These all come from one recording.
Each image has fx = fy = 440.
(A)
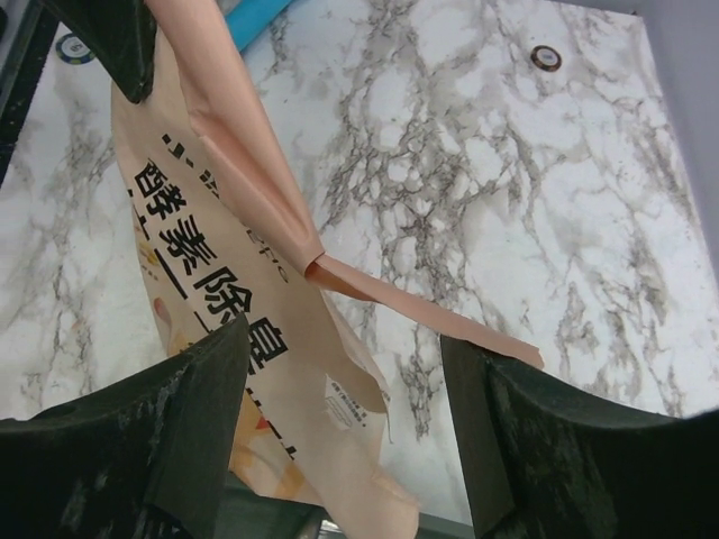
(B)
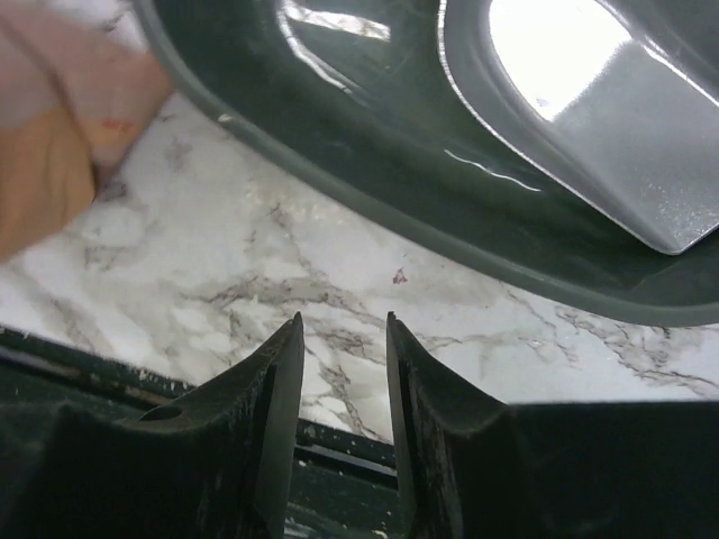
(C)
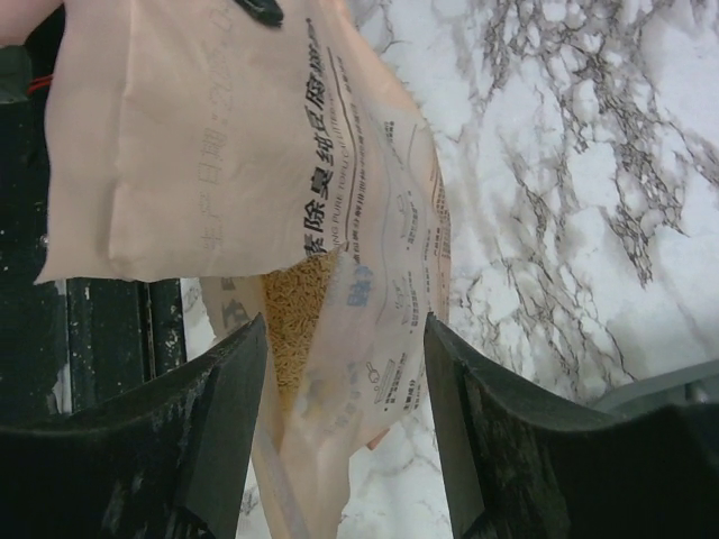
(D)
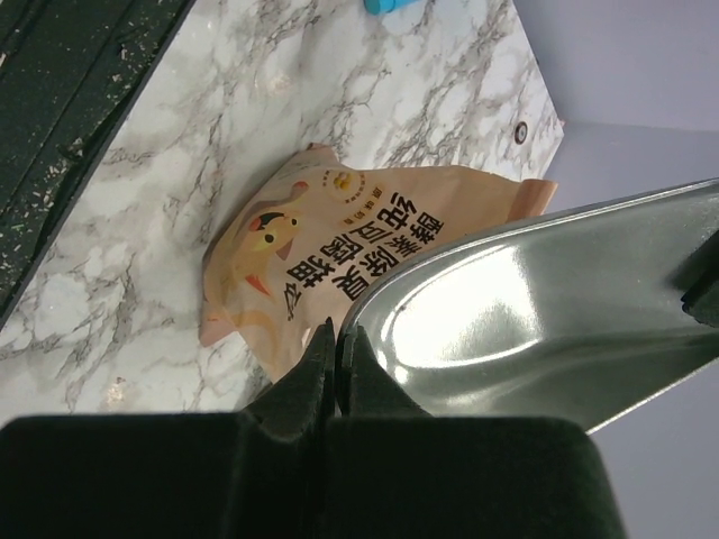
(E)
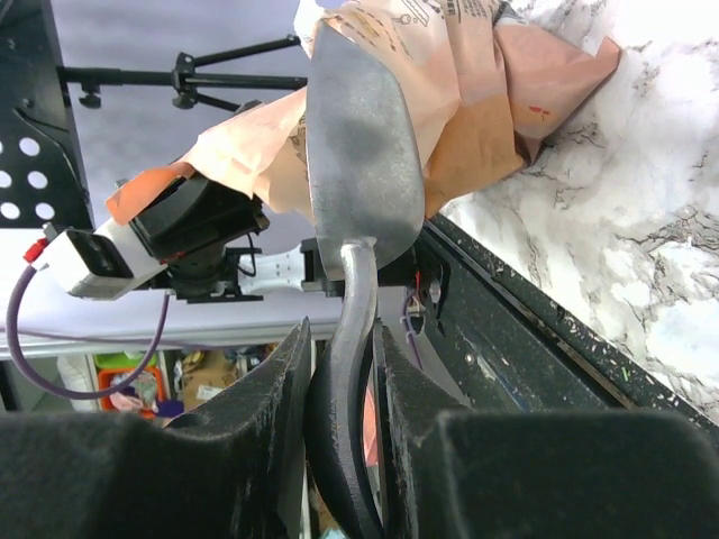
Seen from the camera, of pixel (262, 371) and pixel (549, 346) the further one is pixel (549, 346).
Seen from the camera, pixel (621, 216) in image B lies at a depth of 183 millimeters.
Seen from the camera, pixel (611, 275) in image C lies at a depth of 356 millimeters.
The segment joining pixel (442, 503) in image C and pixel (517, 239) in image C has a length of 217 millimeters.
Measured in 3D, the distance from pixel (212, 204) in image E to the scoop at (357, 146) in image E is 213 millimeters.
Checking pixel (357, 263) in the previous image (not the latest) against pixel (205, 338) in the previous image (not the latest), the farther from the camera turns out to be pixel (205, 338) in the previous image (not the latest).
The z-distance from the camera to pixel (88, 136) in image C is 98 millimeters.
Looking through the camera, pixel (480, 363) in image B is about 240 millimeters away.
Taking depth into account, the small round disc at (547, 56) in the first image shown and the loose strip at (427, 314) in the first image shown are 552 millimeters apart.
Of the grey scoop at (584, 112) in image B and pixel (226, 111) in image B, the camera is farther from the grey scoop at (584, 112) in image B.
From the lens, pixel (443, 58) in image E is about 242 millimeters away.
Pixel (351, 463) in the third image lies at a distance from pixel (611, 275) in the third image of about 258 millimeters.
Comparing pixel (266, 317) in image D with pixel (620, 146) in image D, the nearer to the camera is pixel (266, 317) in image D.
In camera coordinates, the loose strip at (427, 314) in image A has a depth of 122 millimeters.
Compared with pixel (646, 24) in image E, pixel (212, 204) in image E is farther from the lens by 112 millimeters.
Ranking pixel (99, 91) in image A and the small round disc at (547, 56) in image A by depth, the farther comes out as the small round disc at (547, 56) in image A.
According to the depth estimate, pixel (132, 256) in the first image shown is 383 millimeters from the camera.
